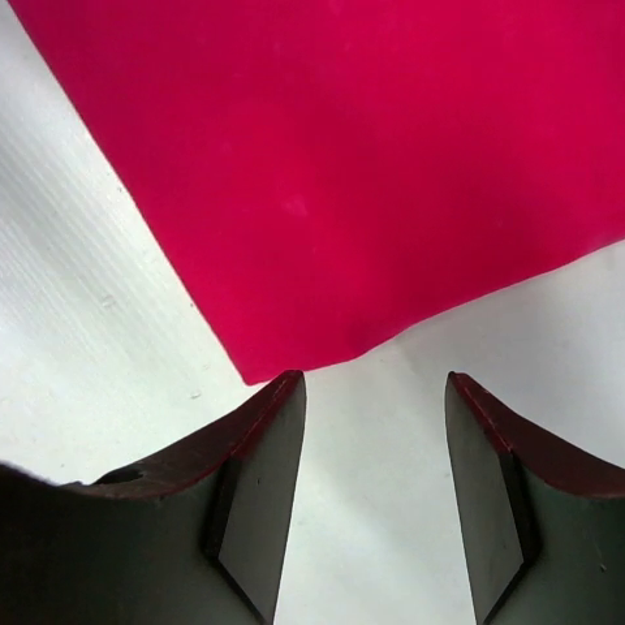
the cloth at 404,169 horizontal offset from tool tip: 1.0 centimetres to the right.
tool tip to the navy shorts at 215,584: No navy shorts in view.
